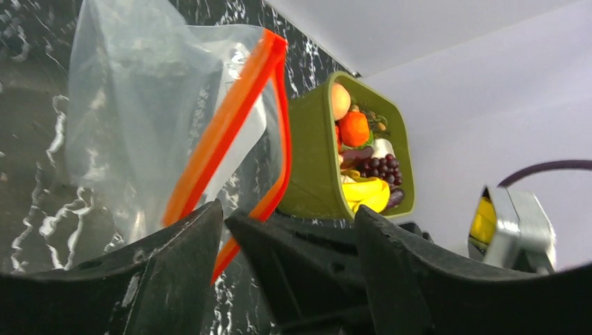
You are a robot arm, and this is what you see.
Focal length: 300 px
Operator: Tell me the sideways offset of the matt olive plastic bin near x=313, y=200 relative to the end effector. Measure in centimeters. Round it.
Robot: Right by 4 cm.
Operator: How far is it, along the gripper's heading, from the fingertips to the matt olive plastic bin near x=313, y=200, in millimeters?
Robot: 216 mm.
